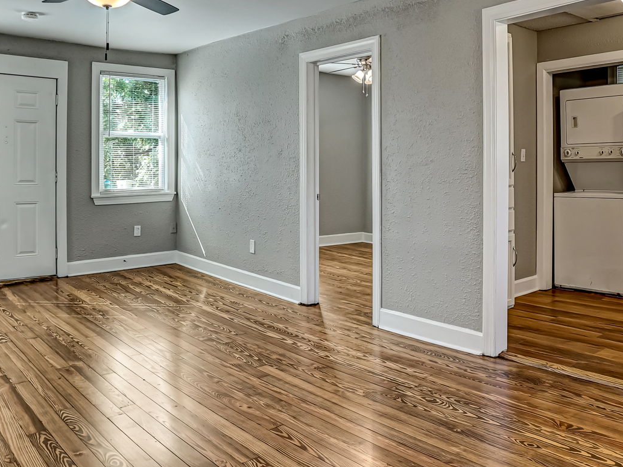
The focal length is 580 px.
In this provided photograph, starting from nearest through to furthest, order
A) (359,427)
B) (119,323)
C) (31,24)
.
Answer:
1. (359,427)
2. (119,323)
3. (31,24)

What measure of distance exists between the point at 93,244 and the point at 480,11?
16.1 feet

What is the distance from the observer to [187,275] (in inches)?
253

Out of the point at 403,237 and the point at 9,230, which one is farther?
the point at 9,230

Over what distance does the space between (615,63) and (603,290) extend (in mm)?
2035

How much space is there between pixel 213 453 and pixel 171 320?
87.6 inches

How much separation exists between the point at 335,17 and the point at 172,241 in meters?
3.70

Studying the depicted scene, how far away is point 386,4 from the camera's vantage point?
4037 mm

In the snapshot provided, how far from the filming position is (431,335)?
3.90 metres

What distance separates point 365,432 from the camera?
2619mm

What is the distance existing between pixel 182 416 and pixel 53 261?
4110 millimetres

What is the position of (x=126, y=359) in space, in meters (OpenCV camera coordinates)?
(-1.11, 0.75, 3.73)

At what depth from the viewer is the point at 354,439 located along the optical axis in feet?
8.41

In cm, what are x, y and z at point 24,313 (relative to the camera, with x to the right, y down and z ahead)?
(-227, 61, 494)

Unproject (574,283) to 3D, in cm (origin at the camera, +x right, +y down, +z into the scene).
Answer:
(250, 47, 529)

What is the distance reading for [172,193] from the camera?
702 cm

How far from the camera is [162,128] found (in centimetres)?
693

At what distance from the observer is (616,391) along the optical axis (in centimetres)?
292

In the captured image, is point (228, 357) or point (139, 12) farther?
point (139, 12)

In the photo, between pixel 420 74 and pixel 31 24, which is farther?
pixel 31 24

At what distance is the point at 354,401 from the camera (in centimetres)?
297

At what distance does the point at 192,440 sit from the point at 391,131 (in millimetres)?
2429

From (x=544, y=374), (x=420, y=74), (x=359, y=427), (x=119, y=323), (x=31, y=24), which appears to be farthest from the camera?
(x=31, y=24)
